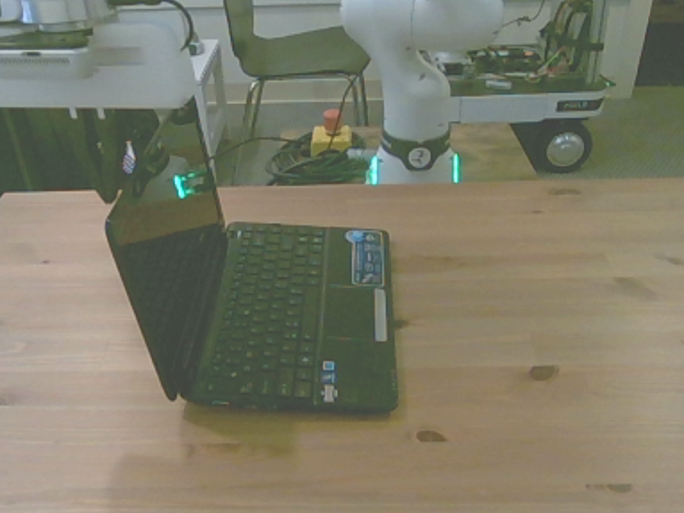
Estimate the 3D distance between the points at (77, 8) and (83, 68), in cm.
5.8
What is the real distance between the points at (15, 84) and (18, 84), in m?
0.004
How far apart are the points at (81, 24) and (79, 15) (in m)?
0.02
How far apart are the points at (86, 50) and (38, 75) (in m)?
0.05
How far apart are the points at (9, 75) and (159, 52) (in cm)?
14.8
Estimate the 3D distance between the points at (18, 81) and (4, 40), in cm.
3.6
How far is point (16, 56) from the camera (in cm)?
61.9
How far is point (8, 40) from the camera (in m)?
0.61
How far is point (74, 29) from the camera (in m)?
0.58
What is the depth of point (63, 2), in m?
0.56
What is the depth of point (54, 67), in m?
0.61
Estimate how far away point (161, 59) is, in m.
0.59
